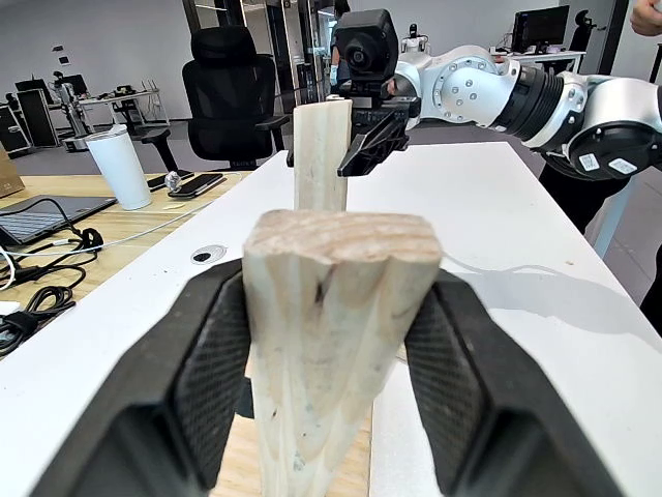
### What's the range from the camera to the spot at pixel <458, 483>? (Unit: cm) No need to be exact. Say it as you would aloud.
six centimetres

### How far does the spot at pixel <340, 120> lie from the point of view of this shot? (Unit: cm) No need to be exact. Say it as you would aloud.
twenty centimetres

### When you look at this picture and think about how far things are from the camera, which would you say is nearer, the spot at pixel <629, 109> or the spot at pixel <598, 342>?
the spot at pixel <629, 109>

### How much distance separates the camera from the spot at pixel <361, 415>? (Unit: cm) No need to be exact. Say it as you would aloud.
ten centimetres

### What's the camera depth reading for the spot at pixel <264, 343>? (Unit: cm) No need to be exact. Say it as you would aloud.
eight centimetres

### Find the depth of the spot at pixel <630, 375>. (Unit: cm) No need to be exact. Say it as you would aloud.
twenty-eight centimetres

